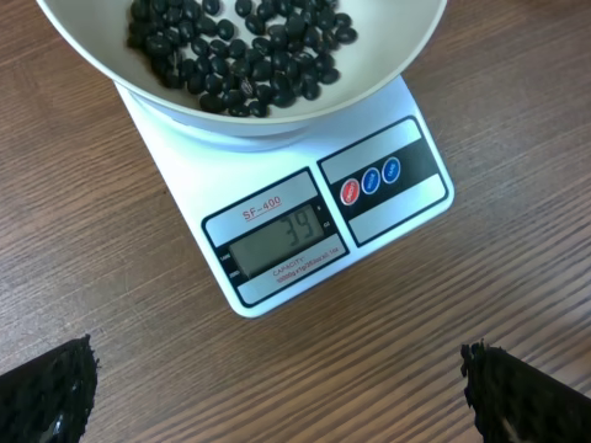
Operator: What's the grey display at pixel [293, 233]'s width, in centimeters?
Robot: 2.1 centimeters.
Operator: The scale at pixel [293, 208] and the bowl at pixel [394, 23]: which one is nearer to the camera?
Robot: The bowl.
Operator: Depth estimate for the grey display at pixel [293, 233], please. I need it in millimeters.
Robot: 226 millimeters.
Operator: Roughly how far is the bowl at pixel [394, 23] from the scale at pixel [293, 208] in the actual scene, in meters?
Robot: 0.105 meters.
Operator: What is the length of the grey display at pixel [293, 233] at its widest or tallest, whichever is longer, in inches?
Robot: 2.0 inches.
